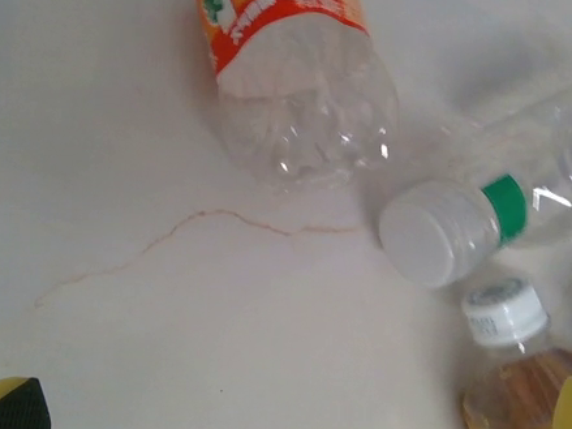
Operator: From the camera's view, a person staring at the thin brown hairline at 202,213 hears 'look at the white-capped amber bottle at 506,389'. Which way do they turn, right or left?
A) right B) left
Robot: A) right
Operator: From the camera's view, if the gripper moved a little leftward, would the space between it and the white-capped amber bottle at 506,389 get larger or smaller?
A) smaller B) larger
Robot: B) larger
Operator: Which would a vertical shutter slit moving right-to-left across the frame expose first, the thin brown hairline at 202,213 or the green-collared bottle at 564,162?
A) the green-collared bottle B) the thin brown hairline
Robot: A) the green-collared bottle
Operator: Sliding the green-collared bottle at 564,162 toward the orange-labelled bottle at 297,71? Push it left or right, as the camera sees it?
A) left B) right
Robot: A) left
